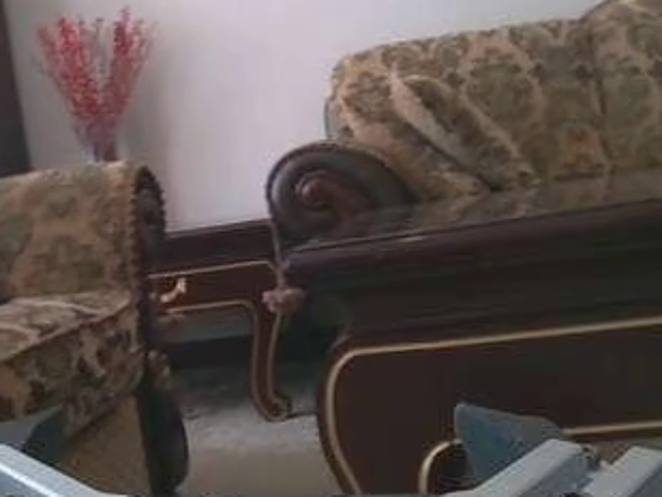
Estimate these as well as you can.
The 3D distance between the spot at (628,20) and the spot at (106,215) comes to 6 feet.
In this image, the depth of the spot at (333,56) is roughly 9 feet.
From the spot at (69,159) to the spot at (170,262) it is 3 feet.
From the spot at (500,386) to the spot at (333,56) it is 7 feet.
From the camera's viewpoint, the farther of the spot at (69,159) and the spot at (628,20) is the spot at (69,159).
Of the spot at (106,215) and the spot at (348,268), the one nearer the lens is the spot at (348,268).
